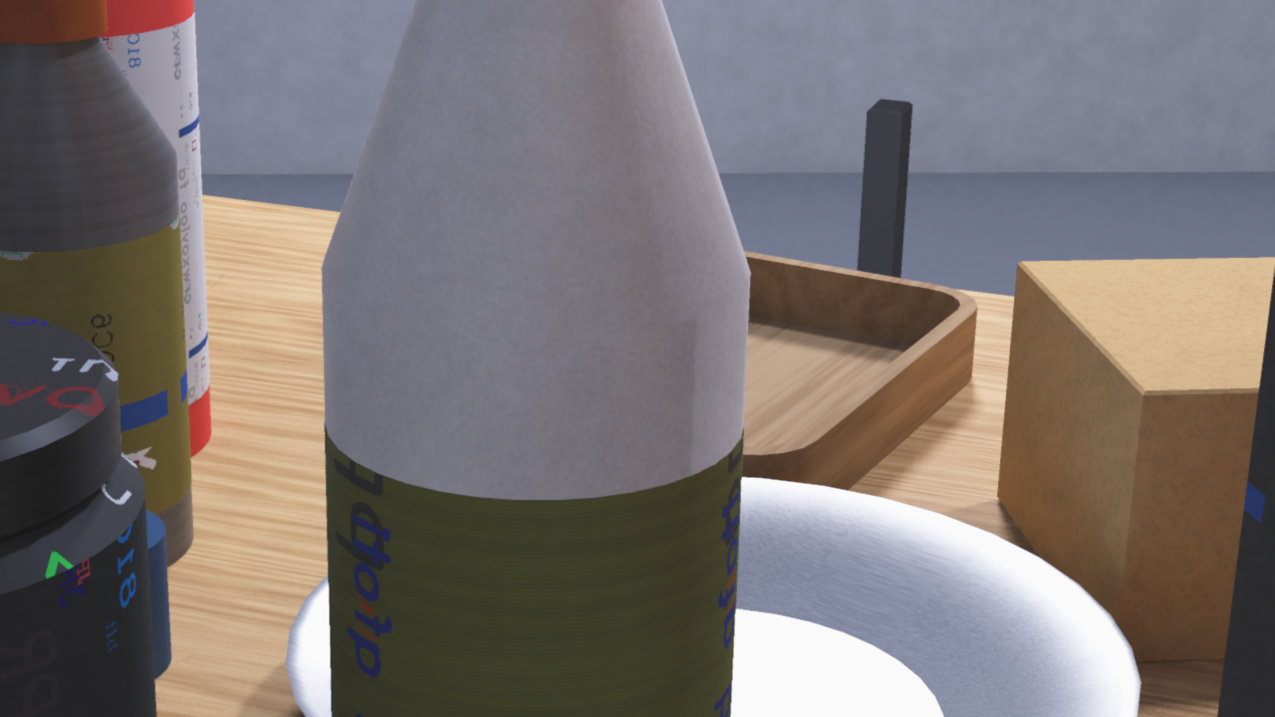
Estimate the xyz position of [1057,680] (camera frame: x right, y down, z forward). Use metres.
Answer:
(0.087, 0.067, 0.467)

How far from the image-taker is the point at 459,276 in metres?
0.291

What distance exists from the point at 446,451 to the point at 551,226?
0.109ft

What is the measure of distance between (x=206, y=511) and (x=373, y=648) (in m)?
0.268

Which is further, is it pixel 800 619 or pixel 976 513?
pixel 976 513

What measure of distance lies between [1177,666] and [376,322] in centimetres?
27.1

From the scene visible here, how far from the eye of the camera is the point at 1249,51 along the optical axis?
13.002ft

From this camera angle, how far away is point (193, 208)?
589mm

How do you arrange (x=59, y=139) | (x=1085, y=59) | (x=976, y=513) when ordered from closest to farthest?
1. (x=59, y=139)
2. (x=976, y=513)
3. (x=1085, y=59)

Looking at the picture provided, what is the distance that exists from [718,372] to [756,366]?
0.369 meters

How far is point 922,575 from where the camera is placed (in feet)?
1.693

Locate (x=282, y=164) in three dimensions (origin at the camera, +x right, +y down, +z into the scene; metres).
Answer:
(-0.605, -0.330, 3.857)

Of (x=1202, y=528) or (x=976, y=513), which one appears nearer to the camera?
(x=1202, y=528)

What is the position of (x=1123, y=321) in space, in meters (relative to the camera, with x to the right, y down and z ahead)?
(0.113, -0.009, 0.528)

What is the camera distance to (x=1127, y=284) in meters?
0.555

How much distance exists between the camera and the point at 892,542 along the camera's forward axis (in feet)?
1.727

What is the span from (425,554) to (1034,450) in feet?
0.938

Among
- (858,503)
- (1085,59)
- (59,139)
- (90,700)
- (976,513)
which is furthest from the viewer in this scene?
(1085,59)

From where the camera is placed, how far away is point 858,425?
1.949 feet

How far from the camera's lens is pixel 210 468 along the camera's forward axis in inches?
23.59

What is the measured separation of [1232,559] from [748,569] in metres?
0.109

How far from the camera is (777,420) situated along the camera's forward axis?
0.634 metres

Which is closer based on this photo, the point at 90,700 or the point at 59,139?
the point at 90,700
